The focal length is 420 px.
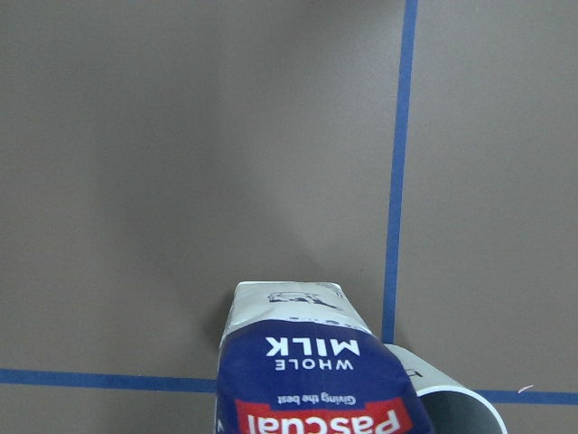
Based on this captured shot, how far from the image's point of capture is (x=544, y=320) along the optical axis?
34.7 centimetres

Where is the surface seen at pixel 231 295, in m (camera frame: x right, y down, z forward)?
(-0.043, 0.057, 0.315)

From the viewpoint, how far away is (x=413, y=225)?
1.095 ft

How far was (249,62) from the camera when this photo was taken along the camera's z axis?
319 millimetres

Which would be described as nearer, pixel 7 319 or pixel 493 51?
pixel 7 319

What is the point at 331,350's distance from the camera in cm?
17.1

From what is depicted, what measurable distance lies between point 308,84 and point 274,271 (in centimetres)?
14.6

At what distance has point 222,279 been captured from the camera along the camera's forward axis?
1.032 feet

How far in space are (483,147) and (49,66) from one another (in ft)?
1.107

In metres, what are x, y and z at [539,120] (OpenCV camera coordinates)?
(0.208, -0.082, 0.348)

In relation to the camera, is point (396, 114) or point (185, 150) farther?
point (396, 114)

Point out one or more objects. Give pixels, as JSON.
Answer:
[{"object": "carton", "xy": [307, 380]}]

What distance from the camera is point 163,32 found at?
311 millimetres

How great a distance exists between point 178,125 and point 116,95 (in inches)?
1.91

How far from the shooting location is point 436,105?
337 millimetres

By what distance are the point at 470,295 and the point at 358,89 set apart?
187mm

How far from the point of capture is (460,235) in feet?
1.110

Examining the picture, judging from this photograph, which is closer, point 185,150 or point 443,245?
point 185,150
